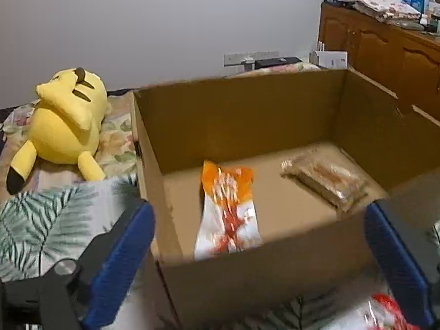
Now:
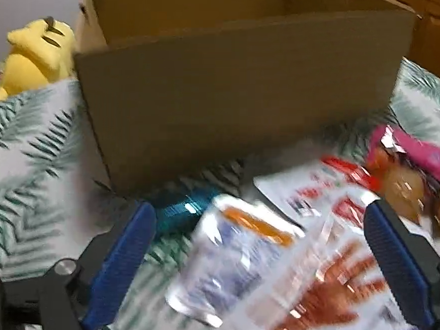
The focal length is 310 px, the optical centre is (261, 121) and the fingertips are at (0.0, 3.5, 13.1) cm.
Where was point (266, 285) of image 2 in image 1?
out of view
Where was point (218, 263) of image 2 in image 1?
out of view
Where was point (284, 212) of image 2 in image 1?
out of view
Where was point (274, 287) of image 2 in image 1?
out of view
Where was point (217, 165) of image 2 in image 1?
[279, 305]
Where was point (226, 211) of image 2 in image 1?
out of view
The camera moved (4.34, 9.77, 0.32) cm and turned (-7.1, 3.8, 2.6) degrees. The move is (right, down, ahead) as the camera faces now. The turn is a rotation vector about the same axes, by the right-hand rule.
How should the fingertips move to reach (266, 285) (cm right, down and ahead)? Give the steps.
Match in image 1: out of view, so can't triangulate
Depth ≈ 15.3 cm
Right of the camera ≈ 0.3 cm
Down from the camera ≈ 9.0 cm
From the fingertips = (right, down, depth) - fingertips = (0.3, 9.0, 15.3) - (0.0, 3.5, 13.1) = (0.3, 5.5, 2.2) cm
Would closing now pinch that exact spot? no
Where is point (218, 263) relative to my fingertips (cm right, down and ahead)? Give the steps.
Match in image 1: out of view, so can't triangulate
Depth ≈ 17.4 cm
Right of the camera ≈ -2.6 cm
Down from the camera ≈ 8.7 cm
From the fingertips = (right, down, depth) - fingertips = (-2.6, 8.7, 17.4) - (0.0, 3.5, 13.1) = (-2.6, 5.2, 4.3) cm
Would closing now pinch that exact spot? no
